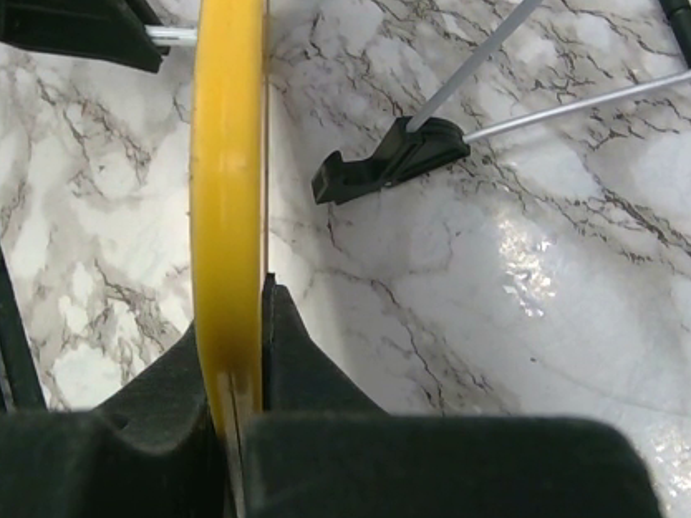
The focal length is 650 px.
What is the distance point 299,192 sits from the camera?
338mm

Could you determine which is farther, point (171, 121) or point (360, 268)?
point (171, 121)

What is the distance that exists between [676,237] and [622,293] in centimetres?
3.2

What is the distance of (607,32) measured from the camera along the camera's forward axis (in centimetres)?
30.7

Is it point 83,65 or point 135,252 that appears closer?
point 135,252

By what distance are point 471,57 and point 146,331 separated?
217 millimetres

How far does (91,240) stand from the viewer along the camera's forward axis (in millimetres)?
373

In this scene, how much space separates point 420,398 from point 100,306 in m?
0.186

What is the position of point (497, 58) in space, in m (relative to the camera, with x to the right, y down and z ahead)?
(0.074, -0.099, 0.321)

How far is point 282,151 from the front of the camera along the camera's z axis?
0.347 m

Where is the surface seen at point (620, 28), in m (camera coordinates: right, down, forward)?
(0.127, -0.107, 0.306)

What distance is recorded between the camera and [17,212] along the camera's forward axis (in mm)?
398

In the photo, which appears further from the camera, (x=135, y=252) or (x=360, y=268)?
(x=135, y=252)

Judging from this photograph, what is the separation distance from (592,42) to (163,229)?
239 millimetres

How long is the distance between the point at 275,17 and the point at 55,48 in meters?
0.126

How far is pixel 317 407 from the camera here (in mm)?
82

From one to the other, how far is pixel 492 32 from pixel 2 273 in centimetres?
32.0

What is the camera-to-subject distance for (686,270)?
27.6 centimetres

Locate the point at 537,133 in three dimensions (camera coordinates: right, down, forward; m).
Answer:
(0.088, -0.059, 0.307)

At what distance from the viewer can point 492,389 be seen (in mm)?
288

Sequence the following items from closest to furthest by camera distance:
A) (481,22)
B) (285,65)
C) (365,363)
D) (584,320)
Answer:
(584,320), (365,363), (481,22), (285,65)

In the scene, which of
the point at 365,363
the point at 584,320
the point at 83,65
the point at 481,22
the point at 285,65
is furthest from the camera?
the point at 83,65

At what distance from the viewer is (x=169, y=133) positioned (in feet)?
1.226
